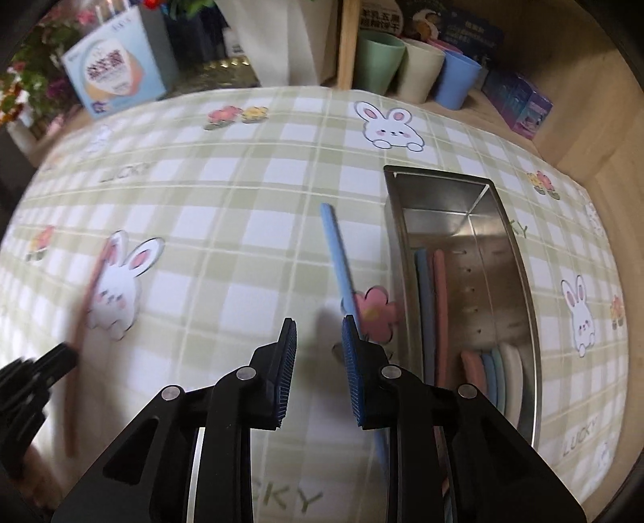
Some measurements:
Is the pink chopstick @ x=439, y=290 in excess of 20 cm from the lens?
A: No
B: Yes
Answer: A
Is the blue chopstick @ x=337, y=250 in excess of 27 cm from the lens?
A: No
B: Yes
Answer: A
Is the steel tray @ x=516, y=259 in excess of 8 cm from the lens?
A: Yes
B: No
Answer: A
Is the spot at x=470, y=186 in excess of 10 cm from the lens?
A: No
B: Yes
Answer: B
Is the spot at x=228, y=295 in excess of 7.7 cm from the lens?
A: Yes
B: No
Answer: A
